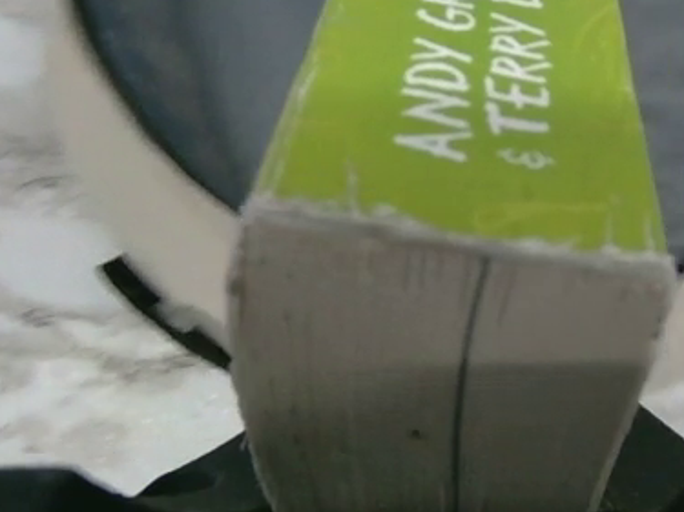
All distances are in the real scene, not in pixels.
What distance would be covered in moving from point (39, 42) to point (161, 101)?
10.7 cm

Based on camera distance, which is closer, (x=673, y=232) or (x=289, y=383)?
(x=289, y=383)

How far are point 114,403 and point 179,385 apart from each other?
0.026m

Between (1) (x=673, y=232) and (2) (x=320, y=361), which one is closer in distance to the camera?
(2) (x=320, y=361)

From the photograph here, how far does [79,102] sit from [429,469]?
1.049 ft

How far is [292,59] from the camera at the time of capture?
1.207ft

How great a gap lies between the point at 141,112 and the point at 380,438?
247mm

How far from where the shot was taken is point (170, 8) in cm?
35.0

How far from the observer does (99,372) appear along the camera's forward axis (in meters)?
0.358

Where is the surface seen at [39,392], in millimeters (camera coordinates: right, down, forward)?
(-120, 55, 355)

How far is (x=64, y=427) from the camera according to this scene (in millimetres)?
354

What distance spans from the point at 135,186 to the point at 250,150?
4.9cm

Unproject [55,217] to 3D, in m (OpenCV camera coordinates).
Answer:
(-0.118, -0.017, 0.367)

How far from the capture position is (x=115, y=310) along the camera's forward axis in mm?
362

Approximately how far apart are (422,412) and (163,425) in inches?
12.44

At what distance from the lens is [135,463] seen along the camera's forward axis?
0.353 m

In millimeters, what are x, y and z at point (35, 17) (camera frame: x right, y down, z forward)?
(-132, -106, 380)

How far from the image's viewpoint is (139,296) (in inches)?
14.25

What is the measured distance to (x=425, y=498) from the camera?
6.2 centimetres

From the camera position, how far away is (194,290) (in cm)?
35.9

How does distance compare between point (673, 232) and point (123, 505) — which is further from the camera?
point (673, 232)
